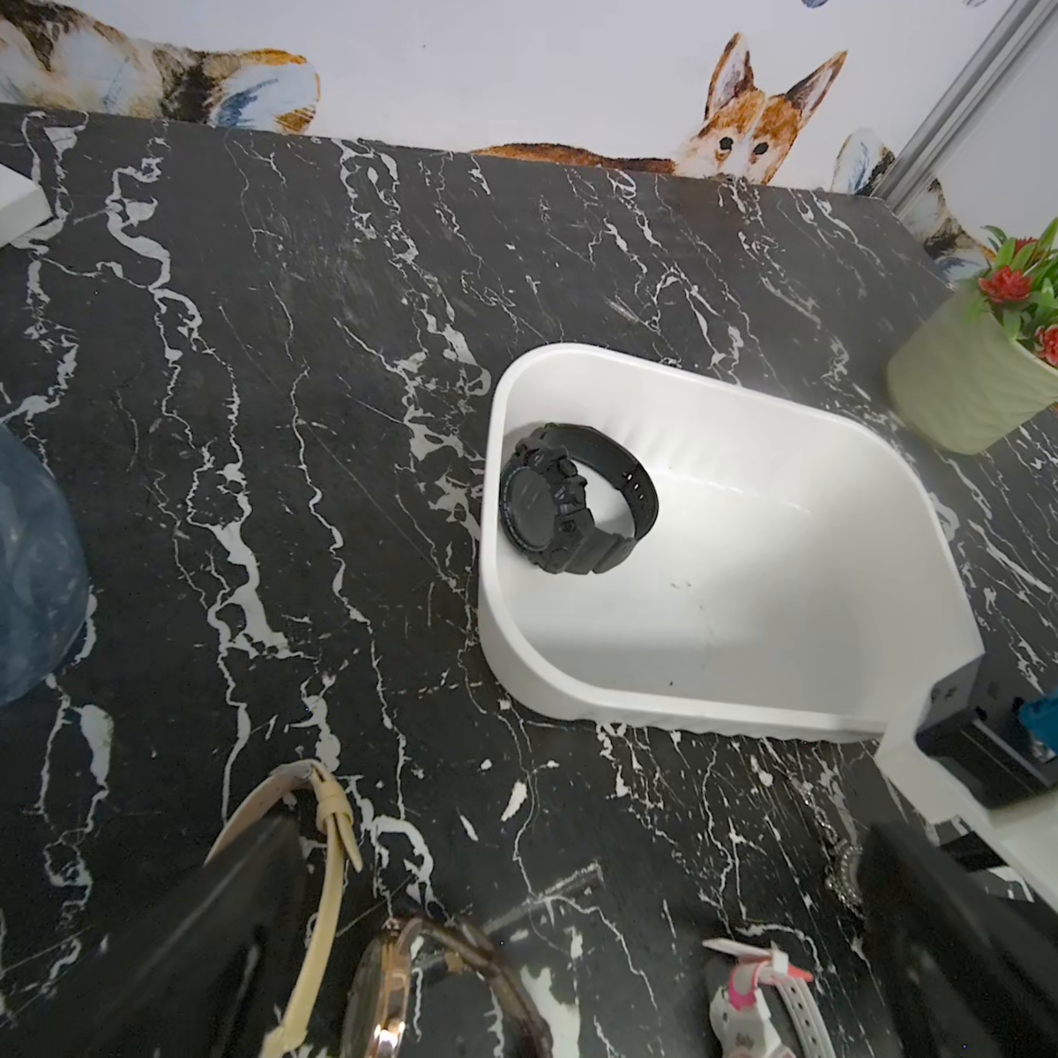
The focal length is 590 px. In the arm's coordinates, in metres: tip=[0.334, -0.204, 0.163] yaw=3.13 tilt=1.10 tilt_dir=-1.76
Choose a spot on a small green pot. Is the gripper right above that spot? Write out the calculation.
Small green pot: pixel (964, 376)
Spot straight below the gripper: (441, 905)
Error right in the image: about 0.314 m
Error up in the image: about 0.300 m
Image right, in the arm's axes = (cos(yaw), sin(yaw)) = (cos(3.13), sin(3.13)) = (-1.000, 0.012)
Image up, in the arm's axes = (-sin(yaw), cos(yaw)) = (-0.012, -1.000)
Move = error right * image right + error up * image up = 0.314 * (-1.000, 0.012) + 0.300 * (-0.012, -1.000) = (-0.318, -0.296) m
Goal = tip + move = (0.334, -0.204) + (-0.318, -0.296) = (0.016, -0.500) m
Distance to move = sqrt((-0.318)^2 + (-0.296)^2) = 0.434 m
Lined up (within 0.02 m)? 0.434 >= 0.02, so no
